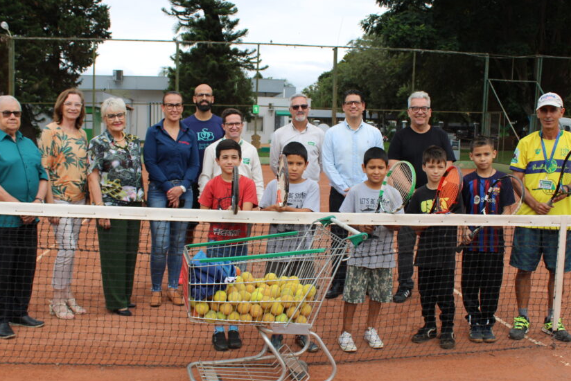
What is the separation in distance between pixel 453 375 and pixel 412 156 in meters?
2.24

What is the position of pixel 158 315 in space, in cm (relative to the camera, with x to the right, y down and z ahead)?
(-110, 108, 518)

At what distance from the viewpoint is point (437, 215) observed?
4.31 m

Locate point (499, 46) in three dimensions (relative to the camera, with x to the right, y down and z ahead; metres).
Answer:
(9.27, -6.24, 25.94)

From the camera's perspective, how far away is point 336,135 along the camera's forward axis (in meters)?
5.74

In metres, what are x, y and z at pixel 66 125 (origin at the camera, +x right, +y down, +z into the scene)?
(-1.90, -0.57, 5.22)

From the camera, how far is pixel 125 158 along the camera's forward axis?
5.15 metres

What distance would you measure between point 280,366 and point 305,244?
85 cm

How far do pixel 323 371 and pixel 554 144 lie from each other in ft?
8.77

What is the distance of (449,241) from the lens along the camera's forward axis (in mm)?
4743

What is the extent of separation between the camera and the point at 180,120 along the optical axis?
18.7 ft

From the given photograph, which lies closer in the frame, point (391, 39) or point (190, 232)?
point (190, 232)

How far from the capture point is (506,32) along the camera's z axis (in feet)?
86.5

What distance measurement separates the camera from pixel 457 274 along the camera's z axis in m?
6.17

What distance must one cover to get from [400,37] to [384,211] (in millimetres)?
21055

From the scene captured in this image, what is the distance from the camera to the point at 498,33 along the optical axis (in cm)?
2665

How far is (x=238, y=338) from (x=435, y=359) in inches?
59.2

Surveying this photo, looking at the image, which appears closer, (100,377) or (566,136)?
(100,377)

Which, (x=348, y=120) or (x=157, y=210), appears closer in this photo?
(x=157, y=210)

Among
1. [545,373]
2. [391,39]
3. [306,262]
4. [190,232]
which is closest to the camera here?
[306,262]

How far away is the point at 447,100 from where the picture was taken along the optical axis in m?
30.3

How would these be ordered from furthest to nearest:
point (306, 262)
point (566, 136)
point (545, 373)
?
1. point (566, 136)
2. point (545, 373)
3. point (306, 262)

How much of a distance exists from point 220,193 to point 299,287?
164 cm
